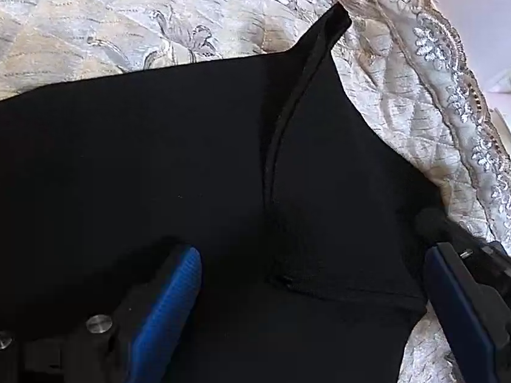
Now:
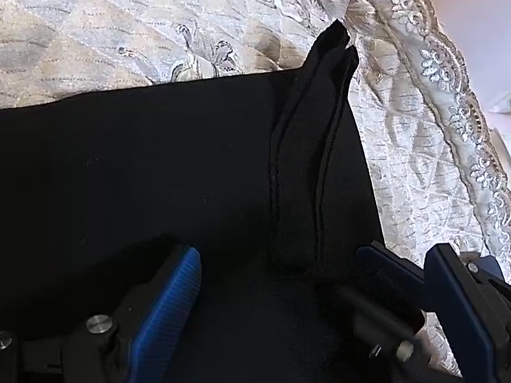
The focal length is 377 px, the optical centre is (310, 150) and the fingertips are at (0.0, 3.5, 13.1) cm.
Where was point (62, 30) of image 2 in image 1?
[28, 22]
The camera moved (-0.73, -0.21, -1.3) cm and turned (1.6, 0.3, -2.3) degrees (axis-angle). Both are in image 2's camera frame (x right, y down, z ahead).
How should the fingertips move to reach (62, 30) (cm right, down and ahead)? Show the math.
In image 1: (28, 22)
Lens distortion: too large to triangulate
Depth by eye ≈ 12.2 cm
Right of the camera ≈ -10.0 cm
Down from the camera ≈ -4.8 cm
From the fingertips = (right, down, depth) - fingertips = (-10.0, -4.8, 12.2) - (0.0, 3.5, 13.1) = (-10.0, -8.3, -0.9) cm
Between the fingers? no
